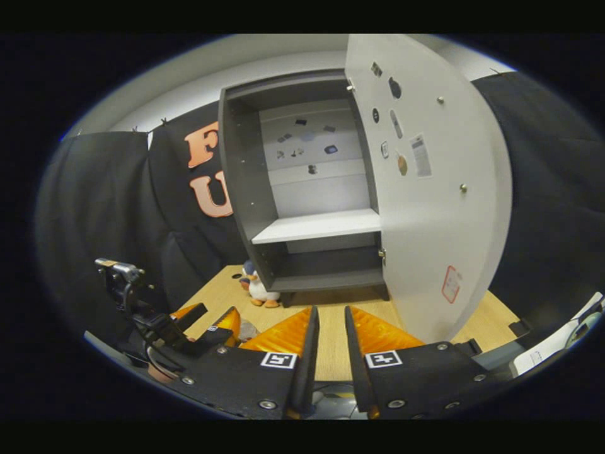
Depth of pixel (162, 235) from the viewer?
0.919 m
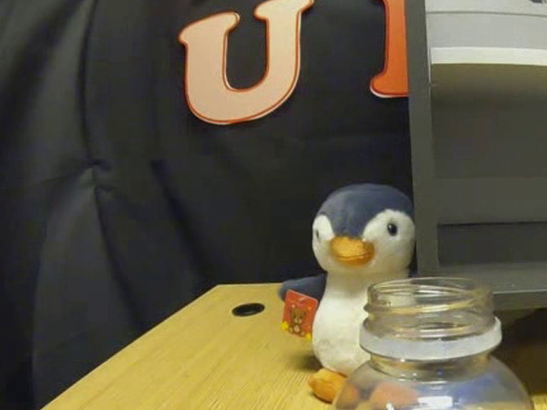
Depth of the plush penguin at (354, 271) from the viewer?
0.352 m
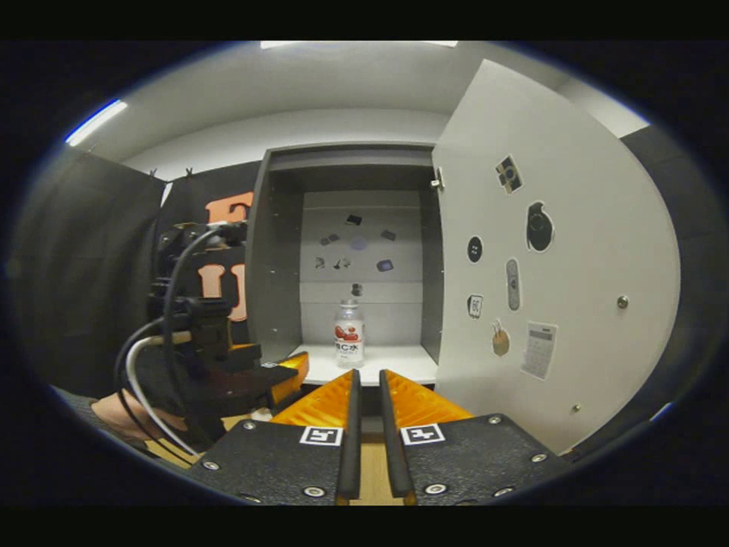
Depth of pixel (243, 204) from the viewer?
0.894 m
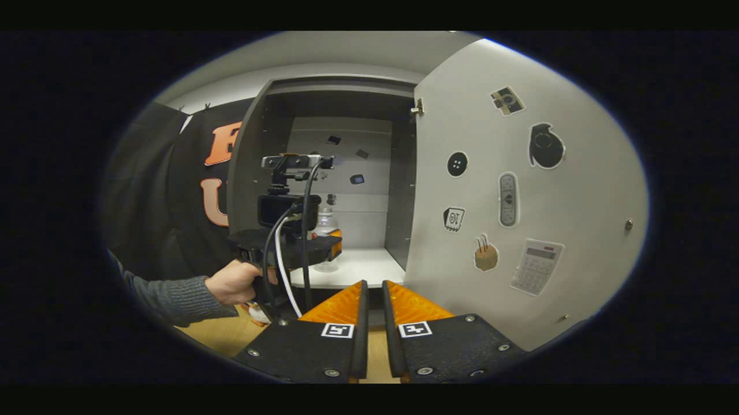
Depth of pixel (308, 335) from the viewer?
0.059 m
